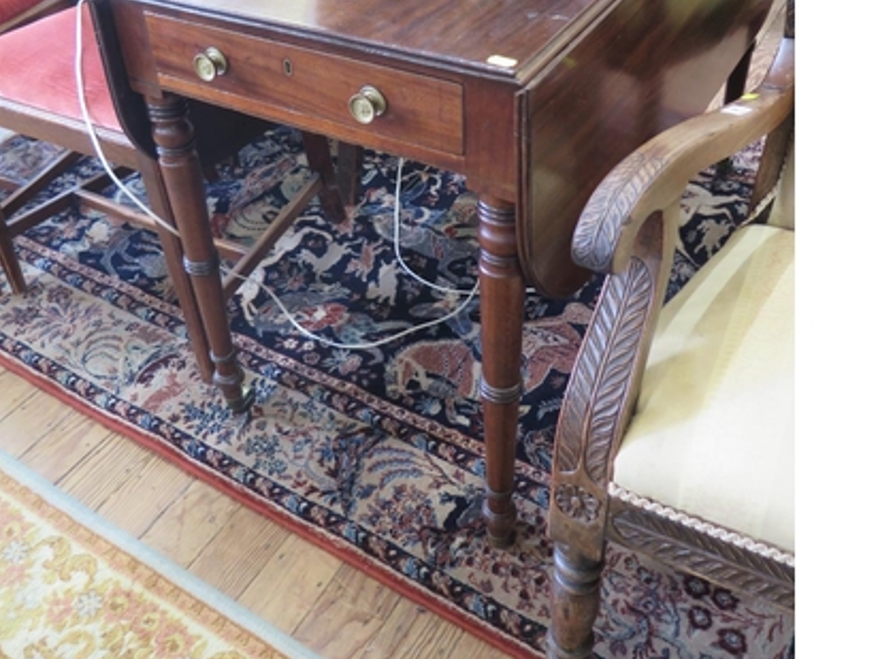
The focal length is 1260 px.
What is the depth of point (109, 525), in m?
1.913
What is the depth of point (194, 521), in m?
1.911
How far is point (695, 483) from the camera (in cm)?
131.2
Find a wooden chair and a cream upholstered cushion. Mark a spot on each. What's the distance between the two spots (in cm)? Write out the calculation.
Wooden chair: pixel (683, 367), depth ≈ 138.2 cm
Cream upholstered cushion: pixel (725, 393), depth ≈ 134.0 cm
Offset in the image plane ≈ 4.1 cm
Depth offset = 138.2 - 134.0 = 4.2 cm
Total distance = √(offset in the image plane² + depth offset²) = √(4.1² + 4.2²) = 5.9 cm
